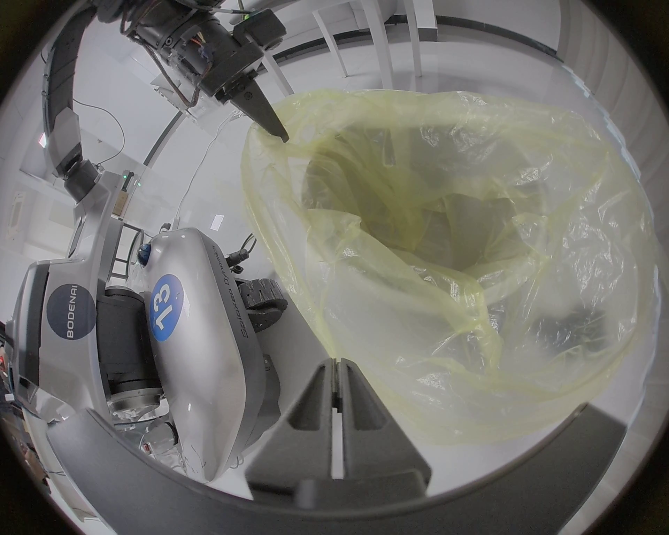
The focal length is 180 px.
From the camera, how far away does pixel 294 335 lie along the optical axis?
389 mm

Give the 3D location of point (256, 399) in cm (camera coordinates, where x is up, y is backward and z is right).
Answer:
(-18.1, -20.4, -10.7)

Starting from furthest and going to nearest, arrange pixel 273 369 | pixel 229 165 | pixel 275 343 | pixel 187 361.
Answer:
pixel 229 165, pixel 275 343, pixel 273 369, pixel 187 361

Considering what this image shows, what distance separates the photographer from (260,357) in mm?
232

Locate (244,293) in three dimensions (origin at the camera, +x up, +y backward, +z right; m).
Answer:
(-0.046, -0.311, -0.165)

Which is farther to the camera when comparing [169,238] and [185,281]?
[169,238]

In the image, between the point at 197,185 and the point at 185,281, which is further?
the point at 197,185

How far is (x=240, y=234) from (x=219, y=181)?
361 mm

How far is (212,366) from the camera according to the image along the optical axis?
7.00 inches

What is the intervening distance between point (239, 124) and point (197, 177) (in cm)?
37.2

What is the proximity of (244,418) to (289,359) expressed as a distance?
0.20m

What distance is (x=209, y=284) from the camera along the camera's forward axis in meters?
0.22

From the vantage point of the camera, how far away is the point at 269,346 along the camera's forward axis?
0.40 meters

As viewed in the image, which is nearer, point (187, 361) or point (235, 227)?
point (187, 361)

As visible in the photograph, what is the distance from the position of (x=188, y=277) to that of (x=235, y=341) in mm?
117

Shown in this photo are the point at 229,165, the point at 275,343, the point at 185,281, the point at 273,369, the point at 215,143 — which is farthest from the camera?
the point at 215,143

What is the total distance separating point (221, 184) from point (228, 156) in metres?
0.18

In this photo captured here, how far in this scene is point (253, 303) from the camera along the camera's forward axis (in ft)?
1.00

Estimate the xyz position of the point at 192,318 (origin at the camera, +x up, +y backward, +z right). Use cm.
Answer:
(-6.5, -19.2, -18.2)

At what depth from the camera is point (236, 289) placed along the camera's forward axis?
266 millimetres

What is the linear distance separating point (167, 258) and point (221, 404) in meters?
0.23

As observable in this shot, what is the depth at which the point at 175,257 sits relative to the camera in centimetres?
22.9

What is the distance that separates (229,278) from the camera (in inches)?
10.56
